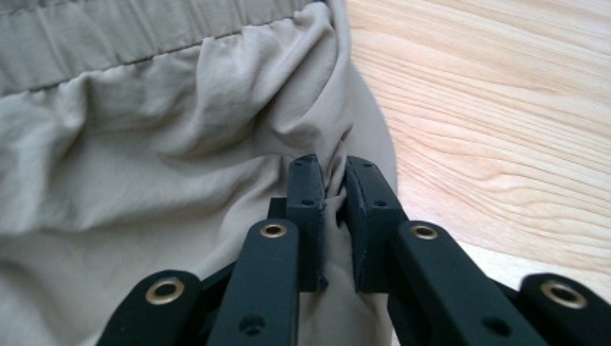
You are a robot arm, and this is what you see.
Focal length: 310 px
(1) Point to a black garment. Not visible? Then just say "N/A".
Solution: N/A
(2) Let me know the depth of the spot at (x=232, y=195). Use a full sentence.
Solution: Seen from the camera, the spot at (x=232, y=195) lies at a depth of 11.9 centimeters.
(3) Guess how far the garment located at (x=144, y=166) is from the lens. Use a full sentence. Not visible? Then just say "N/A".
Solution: The distance from the camera to the garment located at (x=144, y=166) is 12.6 centimeters.
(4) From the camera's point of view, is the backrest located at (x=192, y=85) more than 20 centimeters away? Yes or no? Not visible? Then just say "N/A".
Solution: N/A
